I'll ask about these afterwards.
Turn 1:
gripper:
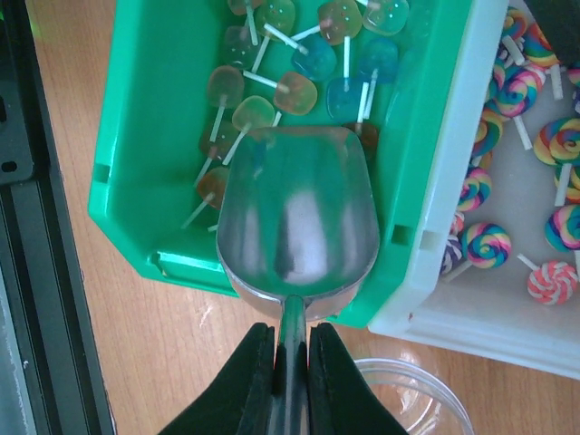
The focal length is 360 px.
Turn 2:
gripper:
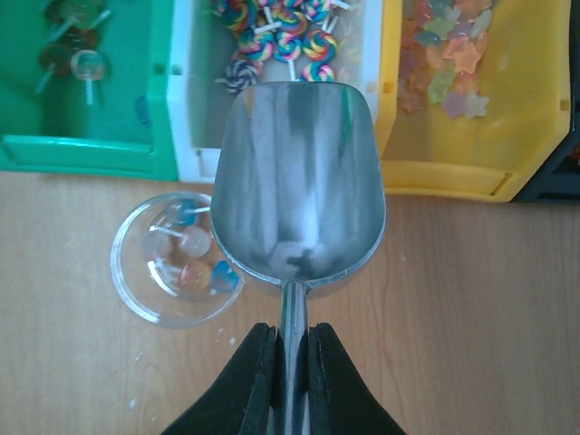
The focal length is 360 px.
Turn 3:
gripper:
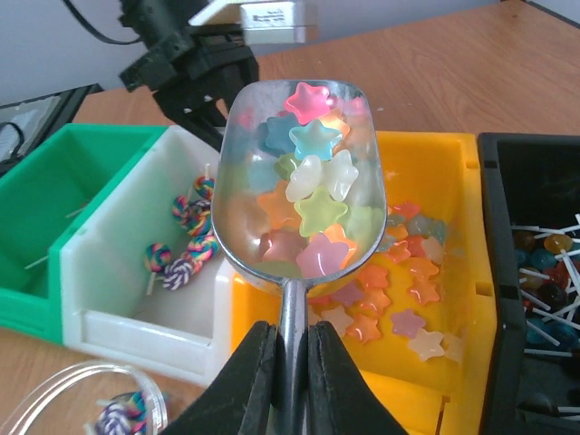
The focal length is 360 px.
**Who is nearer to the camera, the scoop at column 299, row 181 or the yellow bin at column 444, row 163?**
the scoop

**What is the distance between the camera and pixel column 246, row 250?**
4.3 inches

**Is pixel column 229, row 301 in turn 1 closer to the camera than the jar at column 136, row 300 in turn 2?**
yes

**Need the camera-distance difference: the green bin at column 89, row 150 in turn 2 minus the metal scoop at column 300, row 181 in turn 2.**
4.2 inches

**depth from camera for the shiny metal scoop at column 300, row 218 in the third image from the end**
4.6 inches

